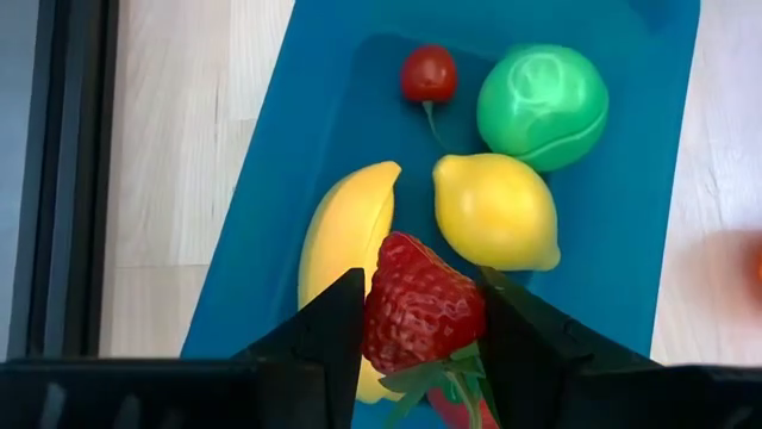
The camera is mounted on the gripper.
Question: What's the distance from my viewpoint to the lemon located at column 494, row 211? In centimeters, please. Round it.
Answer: Depth: 14 cm.

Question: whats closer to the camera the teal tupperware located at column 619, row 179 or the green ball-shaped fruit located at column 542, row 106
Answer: The green ball-shaped fruit.

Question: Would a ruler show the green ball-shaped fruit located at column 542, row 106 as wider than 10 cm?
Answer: no

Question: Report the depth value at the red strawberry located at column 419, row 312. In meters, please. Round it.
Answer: Around 0.09 m.

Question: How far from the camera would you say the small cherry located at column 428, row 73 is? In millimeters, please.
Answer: Maybe 165 mm.

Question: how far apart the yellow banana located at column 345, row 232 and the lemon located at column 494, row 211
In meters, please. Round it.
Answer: My estimate is 0.05 m.

